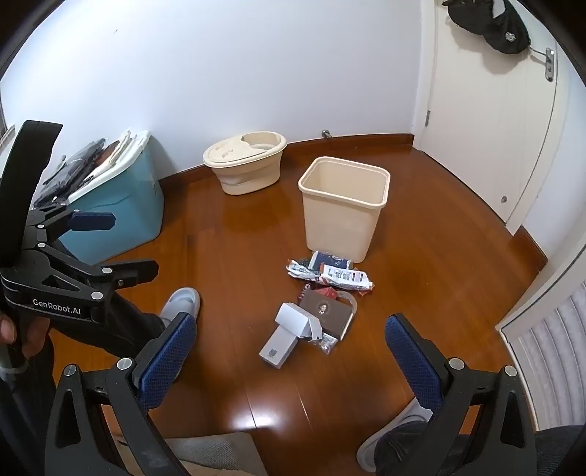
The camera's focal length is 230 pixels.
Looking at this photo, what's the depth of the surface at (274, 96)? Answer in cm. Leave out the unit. 94.7
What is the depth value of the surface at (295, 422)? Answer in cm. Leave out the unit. 43.0
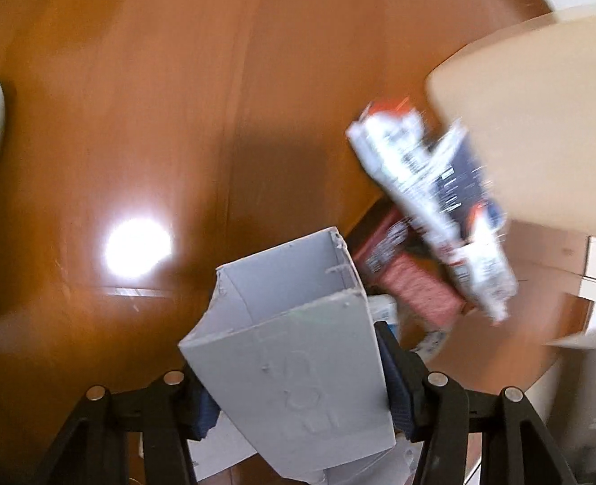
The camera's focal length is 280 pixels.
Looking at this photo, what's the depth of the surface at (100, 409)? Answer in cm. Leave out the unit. 5.5
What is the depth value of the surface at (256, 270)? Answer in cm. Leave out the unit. 12.7
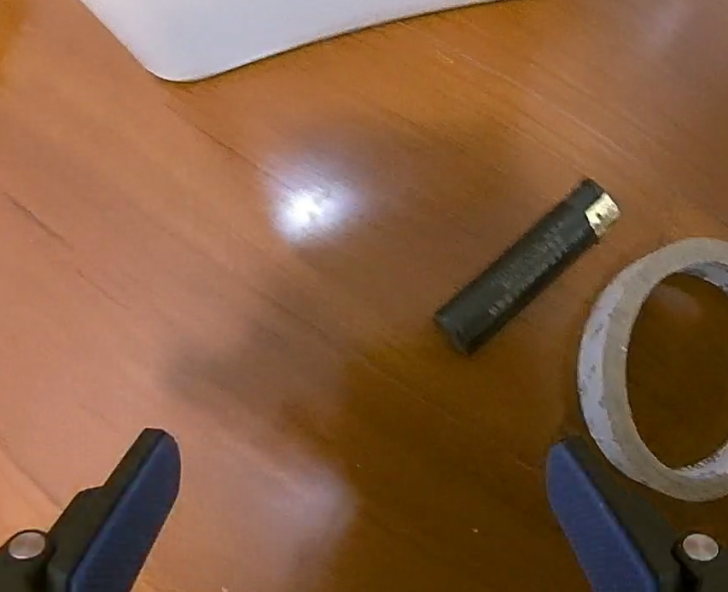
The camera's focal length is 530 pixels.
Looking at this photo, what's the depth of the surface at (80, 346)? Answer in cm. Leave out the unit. 15.3
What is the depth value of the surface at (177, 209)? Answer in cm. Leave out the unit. 15.9
